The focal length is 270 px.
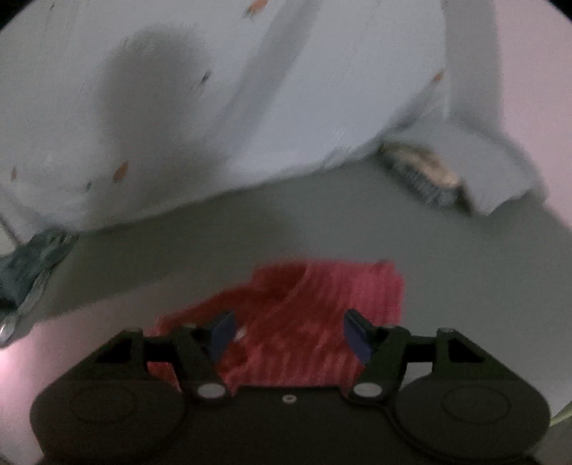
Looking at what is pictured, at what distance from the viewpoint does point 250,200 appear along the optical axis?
0.596 meters

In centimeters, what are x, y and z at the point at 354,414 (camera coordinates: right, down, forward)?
(1.4, 3.6, 4.8)

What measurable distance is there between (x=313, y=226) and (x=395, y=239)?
14.9 cm

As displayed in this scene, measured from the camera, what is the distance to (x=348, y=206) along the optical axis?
1.669ft

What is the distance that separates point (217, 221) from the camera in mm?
555

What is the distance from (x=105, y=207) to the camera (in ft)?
1.961

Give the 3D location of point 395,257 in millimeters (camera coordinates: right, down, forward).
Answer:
(159, 13, 387)

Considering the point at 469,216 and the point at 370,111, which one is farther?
the point at 370,111

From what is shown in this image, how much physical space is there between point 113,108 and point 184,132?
0.653 feet

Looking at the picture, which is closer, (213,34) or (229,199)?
(213,34)

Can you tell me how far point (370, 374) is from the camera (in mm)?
63

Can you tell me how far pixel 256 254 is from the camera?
452 millimetres

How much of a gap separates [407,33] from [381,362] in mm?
675

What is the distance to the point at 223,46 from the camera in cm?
41.0

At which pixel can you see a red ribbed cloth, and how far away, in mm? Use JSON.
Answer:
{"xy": [307, 322], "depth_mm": 317}

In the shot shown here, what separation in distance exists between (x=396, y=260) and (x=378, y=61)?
44.2 centimetres

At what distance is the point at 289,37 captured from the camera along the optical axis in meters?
0.413

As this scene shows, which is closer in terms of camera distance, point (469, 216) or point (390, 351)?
point (390, 351)
